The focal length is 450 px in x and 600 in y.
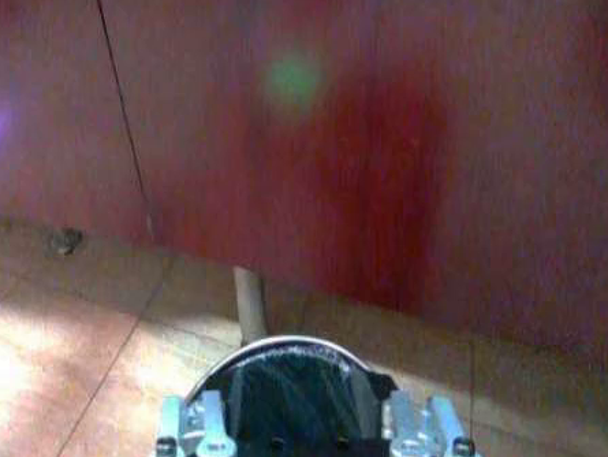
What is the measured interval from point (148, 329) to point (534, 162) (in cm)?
68.8

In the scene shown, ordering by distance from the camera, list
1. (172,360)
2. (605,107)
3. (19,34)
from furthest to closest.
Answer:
(172,360), (19,34), (605,107)

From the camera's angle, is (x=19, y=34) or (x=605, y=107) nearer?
(x=605, y=107)

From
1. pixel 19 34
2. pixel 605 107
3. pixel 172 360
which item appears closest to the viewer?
pixel 605 107

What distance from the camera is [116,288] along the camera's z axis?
908 mm

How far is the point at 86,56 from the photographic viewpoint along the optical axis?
1.753 ft

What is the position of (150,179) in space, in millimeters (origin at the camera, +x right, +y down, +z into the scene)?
(-212, -50, 600)

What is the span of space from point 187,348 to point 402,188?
49.8cm

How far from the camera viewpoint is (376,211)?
0.519 meters

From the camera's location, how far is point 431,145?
462 millimetres

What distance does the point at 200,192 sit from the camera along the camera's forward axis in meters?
0.585

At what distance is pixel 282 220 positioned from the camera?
1.855ft

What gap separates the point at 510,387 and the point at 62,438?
73.9 cm

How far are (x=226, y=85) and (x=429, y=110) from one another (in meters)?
0.219

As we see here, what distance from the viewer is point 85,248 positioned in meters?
0.985

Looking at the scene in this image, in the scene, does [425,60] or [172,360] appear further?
[172,360]

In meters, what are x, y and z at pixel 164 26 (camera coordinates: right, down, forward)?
(-0.155, -0.166, 0.485)

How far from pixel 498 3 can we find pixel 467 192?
144 mm

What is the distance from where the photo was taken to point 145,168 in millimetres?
595

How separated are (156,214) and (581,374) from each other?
2.299ft

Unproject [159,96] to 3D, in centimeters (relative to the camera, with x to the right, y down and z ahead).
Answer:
(-17.6, -11.9, 53.1)

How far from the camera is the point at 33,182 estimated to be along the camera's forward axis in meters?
0.678

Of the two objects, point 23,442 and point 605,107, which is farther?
point 23,442
